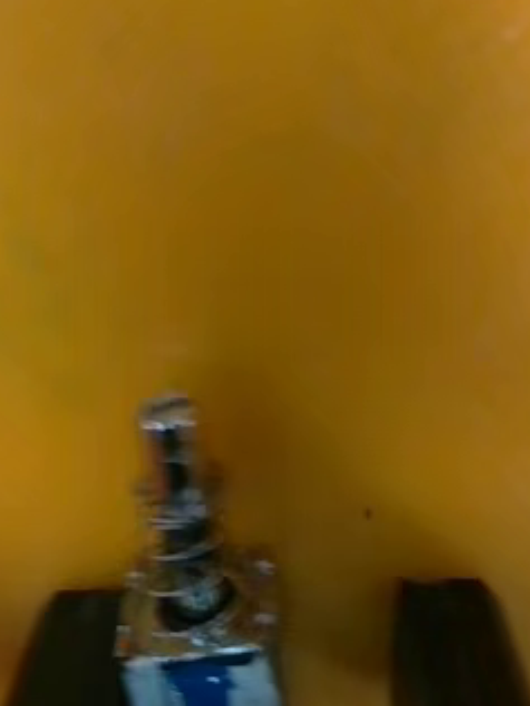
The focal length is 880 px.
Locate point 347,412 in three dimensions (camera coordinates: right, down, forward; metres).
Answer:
(0.008, 0.006, 0.089)

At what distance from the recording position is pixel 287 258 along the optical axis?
0.08 m

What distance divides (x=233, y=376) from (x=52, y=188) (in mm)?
25

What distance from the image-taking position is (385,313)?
0.274ft

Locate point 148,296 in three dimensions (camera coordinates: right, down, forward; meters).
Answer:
(-0.011, -0.005, 0.082)

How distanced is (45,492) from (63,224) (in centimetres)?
3.0

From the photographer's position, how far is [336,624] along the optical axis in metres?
0.10

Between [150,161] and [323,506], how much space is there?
0.136ft

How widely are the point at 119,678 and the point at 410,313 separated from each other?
0.04m

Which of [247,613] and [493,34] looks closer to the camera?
[493,34]

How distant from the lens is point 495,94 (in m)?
0.07

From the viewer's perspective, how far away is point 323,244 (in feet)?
0.26

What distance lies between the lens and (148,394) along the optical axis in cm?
8.8

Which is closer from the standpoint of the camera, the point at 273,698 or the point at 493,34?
the point at 493,34

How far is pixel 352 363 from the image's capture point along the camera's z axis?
0.09m

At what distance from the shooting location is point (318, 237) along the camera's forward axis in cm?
7.9

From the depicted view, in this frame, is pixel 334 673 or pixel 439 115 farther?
pixel 334 673

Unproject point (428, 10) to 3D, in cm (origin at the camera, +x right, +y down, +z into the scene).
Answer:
(1.3, -2.8, 6.8)

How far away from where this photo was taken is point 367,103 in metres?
0.07
